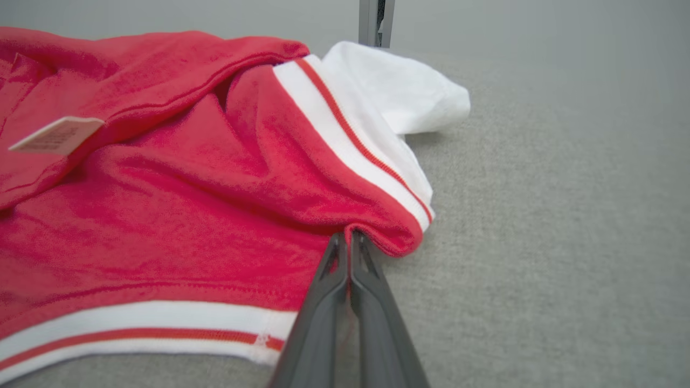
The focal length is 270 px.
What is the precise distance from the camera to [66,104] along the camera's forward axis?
14.7 centimetres

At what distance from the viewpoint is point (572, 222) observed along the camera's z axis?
12.9cm

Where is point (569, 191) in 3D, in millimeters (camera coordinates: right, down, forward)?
(124, -1, 142)

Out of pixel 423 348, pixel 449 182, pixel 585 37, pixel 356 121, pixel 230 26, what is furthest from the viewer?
pixel 230 26

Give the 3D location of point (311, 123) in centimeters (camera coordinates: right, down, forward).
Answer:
(-1.4, -2.9, 11.2)

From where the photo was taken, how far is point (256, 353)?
0.288 feet

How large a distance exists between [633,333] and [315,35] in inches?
22.82

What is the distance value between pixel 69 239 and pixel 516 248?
0.193m

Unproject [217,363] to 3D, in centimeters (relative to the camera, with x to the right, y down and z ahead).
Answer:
(-4.3, 5.8, 8.8)

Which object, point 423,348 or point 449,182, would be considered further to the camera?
point 449,182

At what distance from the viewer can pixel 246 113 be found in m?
0.131

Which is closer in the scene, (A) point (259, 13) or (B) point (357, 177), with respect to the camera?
(B) point (357, 177)

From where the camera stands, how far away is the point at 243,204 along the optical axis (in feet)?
0.374

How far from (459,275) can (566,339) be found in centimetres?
4.3

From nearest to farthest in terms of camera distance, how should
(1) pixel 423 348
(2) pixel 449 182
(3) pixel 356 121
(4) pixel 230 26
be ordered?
(1) pixel 423 348
(3) pixel 356 121
(2) pixel 449 182
(4) pixel 230 26

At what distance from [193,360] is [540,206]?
0.545 feet

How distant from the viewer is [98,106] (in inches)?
5.28

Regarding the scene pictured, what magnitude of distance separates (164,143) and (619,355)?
0.214 meters

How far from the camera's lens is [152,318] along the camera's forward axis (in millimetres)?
93

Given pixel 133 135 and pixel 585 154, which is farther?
pixel 585 154

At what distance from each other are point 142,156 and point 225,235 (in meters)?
0.057

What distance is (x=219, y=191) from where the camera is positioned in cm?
11.5

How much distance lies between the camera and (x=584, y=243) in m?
0.121
